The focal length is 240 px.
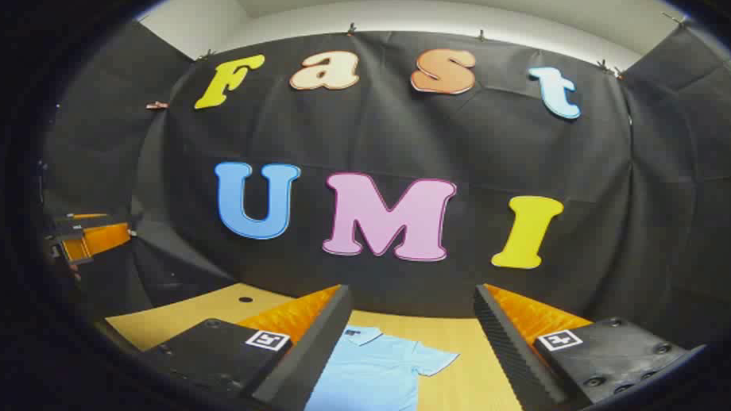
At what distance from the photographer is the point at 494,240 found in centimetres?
66.1

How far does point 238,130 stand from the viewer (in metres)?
0.733

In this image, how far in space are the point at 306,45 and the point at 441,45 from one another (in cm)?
50.2

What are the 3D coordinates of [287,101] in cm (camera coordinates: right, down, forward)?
(-29.5, -40.5, 73.0)

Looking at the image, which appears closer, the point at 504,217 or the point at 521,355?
the point at 521,355

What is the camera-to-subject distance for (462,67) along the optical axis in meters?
0.611

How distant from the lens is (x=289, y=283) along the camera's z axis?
85.2cm

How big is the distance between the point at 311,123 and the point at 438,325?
92.9 cm

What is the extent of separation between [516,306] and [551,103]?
2.694ft

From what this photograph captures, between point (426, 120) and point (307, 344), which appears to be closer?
point (307, 344)

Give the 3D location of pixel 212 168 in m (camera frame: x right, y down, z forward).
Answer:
(-0.580, -0.145, 0.724)

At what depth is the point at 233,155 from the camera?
29.30 inches

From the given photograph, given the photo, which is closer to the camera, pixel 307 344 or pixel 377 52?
pixel 307 344

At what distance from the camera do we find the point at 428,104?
0.649 metres

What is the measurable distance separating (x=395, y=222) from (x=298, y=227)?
1.095ft

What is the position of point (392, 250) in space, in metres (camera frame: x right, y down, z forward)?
(0.080, 0.158, 0.737)

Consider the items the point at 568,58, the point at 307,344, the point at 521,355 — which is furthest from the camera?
the point at 568,58

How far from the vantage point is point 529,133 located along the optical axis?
58.1cm

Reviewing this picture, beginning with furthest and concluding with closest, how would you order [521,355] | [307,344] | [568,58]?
[568,58] > [307,344] > [521,355]

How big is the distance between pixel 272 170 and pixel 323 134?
231 millimetres

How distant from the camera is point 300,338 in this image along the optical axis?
3.28 inches

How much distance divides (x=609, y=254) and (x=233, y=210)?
1476 mm

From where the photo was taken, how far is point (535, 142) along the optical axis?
0.580m
